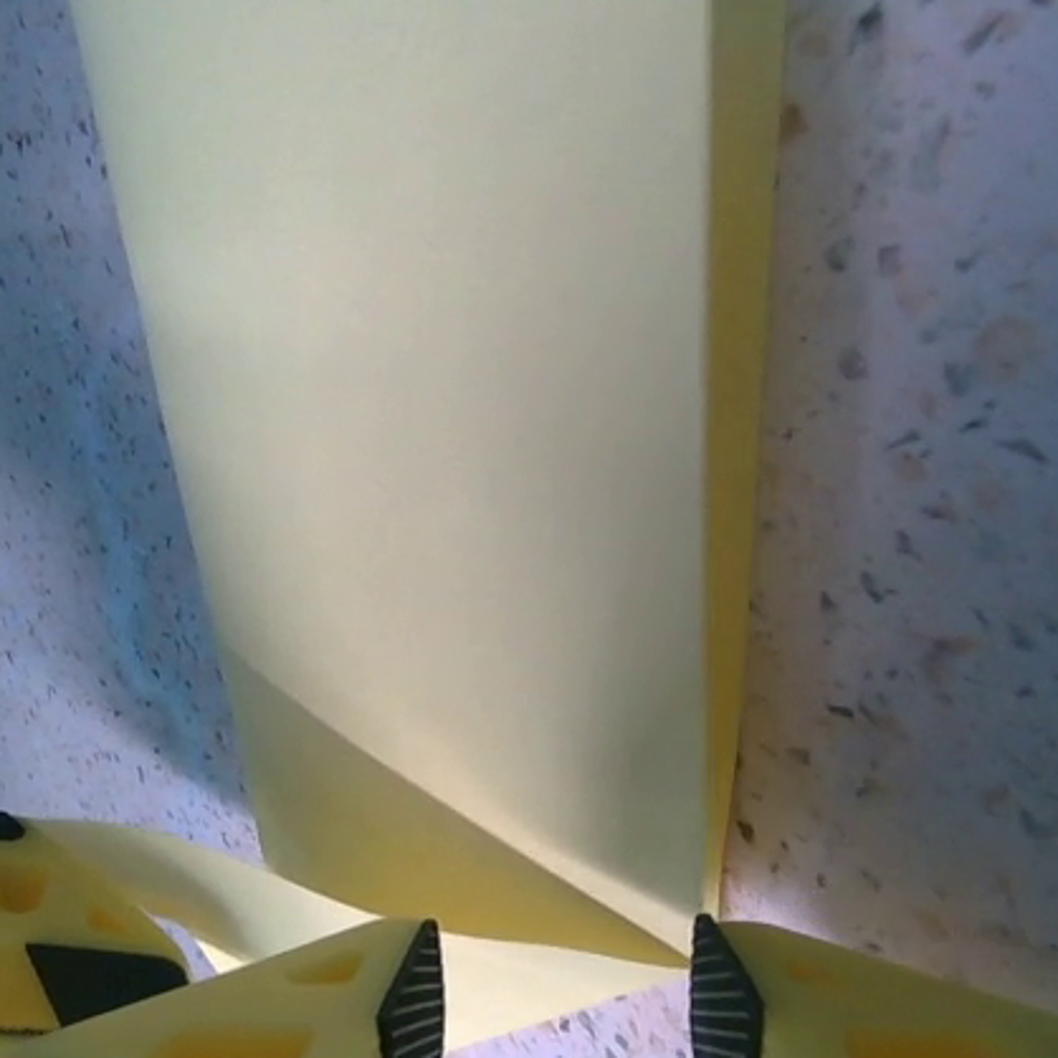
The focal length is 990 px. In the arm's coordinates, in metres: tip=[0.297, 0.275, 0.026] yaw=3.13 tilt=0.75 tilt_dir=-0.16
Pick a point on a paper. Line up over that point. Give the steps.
Paper: at (451, 439)
Spot straight below the gripper: (683, 880)
Offset right in the picture ≈ -0.029 m
Offset up in the picture ≈ 0.045 m
Picture right, in the arm's axes = (cos(yaw), sin(yaw)) = (cos(3.13), sin(3.13)) = (-1.000, 0.012)
Picture up, in the arm's axes = (-sin(yaw), cos(yaw)) = (-0.012, -1.000)
Move = offset right * picture right + offset up * picture up = -0.029 * (-1.000, 0.012) + 0.045 * (-0.012, -1.000) = (0.028, -0.045) m
Target = tip + move = (0.297, 0.275) + (0.028, -0.045) = (0.325, 0.230) m
Length of the move = sqrt(0.028^2 + (-0.045)^2) = 0.053 m
Already lined up (within 0.02 m)? 0.053 >= 0.02, so no
